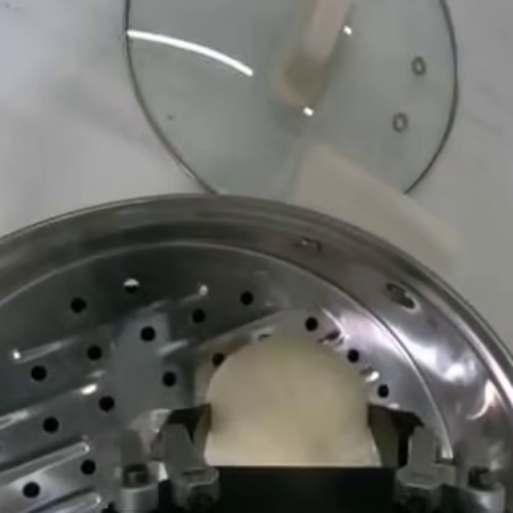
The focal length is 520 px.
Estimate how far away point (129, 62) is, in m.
0.388
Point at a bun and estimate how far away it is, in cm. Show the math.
Pixel: (289, 408)
Opposite edges: (205, 399), (367, 399)
Span in pixels = 367 - 205 = 162 px
True span ≈ 7.3 cm
Distance from the camera = focal length · true span / span in pixels = 520 · 7.3 / 162 = 23.4 cm
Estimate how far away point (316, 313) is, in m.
0.262
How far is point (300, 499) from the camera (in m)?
0.149
